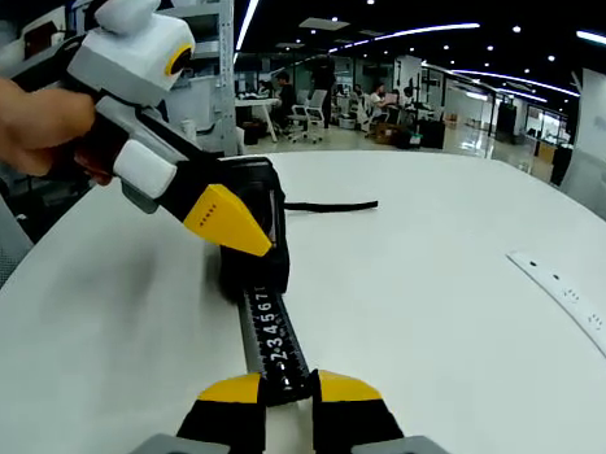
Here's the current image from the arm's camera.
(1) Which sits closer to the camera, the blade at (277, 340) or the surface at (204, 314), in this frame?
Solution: The blade at (277, 340) is nearer.
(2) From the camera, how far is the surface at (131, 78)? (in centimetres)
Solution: Around 10.9 centimetres.
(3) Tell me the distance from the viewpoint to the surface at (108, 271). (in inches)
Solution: 8.1 inches or so.
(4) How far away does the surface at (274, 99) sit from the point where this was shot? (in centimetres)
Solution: Its depth is about 411.3 centimetres.
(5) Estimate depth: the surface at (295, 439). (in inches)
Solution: Its depth is about 4.0 inches.
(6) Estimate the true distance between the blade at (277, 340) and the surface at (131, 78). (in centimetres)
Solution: Looks like 16.0 centimetres.
